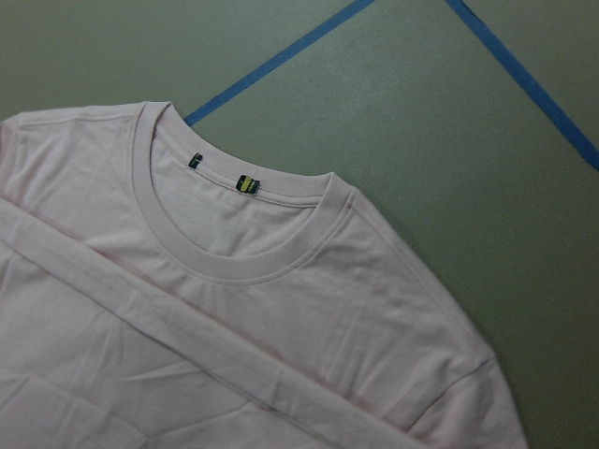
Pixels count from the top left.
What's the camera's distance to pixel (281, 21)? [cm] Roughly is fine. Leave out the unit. 35
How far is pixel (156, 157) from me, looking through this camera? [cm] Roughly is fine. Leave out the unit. 35
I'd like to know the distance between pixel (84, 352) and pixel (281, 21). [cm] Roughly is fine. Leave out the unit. 30
